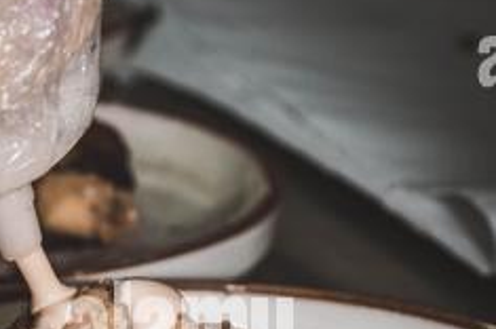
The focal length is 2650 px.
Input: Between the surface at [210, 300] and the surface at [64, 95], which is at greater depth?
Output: the surface at [210, 300]
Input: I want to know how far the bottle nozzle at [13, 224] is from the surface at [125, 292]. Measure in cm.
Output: about 7.1 centimetres
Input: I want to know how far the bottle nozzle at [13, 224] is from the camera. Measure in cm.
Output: about 82.3 centimetres
